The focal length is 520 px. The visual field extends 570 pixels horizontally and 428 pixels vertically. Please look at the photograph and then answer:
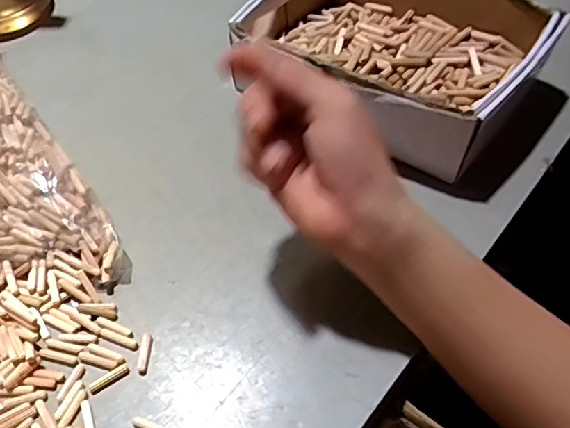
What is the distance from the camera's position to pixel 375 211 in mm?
316

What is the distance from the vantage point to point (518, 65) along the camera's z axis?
530 mm

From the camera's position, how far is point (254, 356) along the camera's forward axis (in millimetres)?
356

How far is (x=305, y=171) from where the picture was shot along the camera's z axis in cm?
32.8

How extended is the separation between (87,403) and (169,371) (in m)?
0.059

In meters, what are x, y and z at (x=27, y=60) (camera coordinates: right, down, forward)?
(-0.298, -0.177, 0.592)

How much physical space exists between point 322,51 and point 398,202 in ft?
0.907

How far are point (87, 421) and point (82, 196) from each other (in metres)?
0.180

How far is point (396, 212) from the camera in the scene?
12.49 inches

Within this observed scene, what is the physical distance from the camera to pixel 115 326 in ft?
1.198

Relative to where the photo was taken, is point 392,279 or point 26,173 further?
point 26,173

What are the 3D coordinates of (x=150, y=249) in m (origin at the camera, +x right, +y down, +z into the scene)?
(-0.110, 0.029, 0.417)

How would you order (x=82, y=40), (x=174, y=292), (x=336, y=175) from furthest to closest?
1. (x=82, y=40)
2. (x=174, y=292)
3. (x=336, y=175)

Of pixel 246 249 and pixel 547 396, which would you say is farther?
pixel 246 249

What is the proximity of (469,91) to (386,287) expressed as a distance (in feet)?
0.788

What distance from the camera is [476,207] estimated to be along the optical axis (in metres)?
0.448

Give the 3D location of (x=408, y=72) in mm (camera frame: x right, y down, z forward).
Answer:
(110, -127, 521)

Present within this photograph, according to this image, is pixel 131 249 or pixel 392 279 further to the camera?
pixel 131 249

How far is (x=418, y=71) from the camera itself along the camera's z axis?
523 mm

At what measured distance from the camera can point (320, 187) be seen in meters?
0.323

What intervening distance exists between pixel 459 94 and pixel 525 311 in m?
0.224

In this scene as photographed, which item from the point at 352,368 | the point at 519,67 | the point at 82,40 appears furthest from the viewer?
the point at 82,40

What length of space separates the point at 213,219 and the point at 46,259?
138 mm
